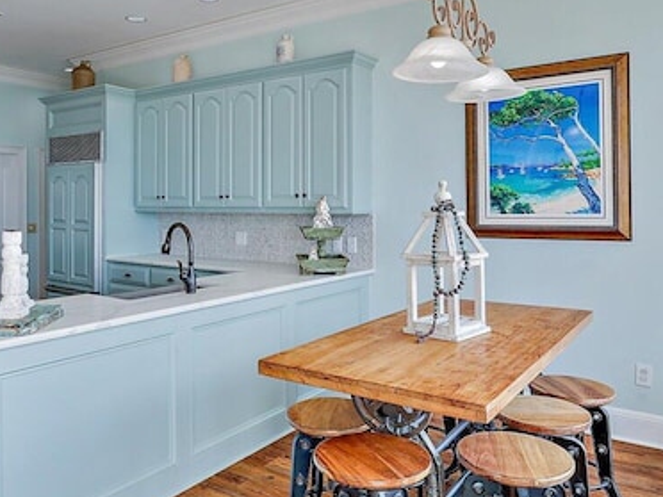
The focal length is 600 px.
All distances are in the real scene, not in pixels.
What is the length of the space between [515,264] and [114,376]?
2.35 metres

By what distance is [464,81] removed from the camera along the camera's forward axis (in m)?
2.18

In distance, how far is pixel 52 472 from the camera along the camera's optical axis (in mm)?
2180

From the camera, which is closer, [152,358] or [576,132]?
[152,358]

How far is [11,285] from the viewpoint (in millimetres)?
2099

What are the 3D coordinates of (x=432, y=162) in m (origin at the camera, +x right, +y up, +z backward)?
(0.64, 0.55, -3.87)

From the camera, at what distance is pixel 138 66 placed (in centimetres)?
544

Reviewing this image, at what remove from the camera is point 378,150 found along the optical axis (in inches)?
161

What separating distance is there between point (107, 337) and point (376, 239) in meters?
2.22

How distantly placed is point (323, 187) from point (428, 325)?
6.59ft

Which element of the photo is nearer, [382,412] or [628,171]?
[382,412]

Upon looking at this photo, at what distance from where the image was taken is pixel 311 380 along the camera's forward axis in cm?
172

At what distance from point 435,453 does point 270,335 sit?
4.70 feet

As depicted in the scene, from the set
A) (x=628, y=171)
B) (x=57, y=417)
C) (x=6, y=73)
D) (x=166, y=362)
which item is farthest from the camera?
(x=6, y=73)

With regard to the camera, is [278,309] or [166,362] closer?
[166,362]

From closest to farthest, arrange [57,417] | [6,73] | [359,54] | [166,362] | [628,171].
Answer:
[57,417], [166,362], [628,171], [359,54], [6,73]

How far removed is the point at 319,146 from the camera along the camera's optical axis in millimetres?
4053

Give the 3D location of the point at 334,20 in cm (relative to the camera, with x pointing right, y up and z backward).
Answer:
(2, 164, -423)

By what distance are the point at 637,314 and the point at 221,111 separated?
3.06 m

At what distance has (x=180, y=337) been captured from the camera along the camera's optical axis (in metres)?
2.64

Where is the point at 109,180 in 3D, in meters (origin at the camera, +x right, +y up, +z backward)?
(-1.88, 0.57, -4.95)

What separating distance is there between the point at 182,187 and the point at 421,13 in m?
2.28

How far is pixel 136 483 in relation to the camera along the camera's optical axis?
8.20 feet
